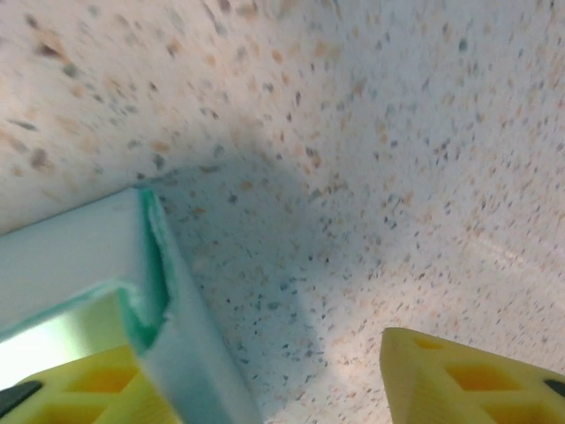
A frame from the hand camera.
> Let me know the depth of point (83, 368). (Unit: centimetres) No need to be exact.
Close to 7 cm.
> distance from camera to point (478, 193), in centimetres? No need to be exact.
It's 12 cm away.
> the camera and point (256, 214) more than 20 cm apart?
no
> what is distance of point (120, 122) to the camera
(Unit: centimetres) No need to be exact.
About 7 cm.
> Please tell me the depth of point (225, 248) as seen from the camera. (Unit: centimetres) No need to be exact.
Somewhere near 9 cm.
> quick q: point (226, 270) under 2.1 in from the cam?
no
